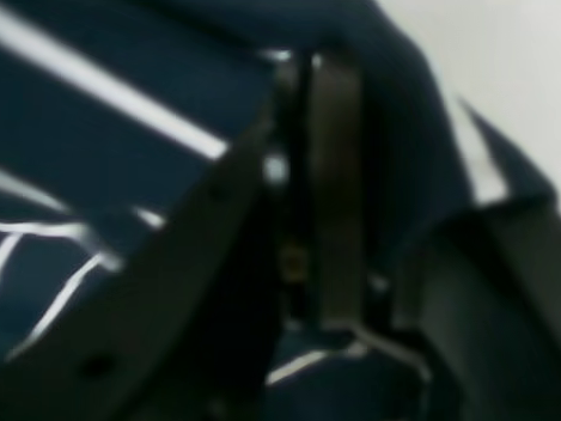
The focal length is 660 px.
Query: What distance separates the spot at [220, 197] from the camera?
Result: 87 mm
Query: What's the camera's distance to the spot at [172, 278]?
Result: 74 mm
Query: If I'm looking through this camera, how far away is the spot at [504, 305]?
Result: 70 mm
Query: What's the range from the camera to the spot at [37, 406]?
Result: 58 mm
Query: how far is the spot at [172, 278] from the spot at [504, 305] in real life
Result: 36 mm
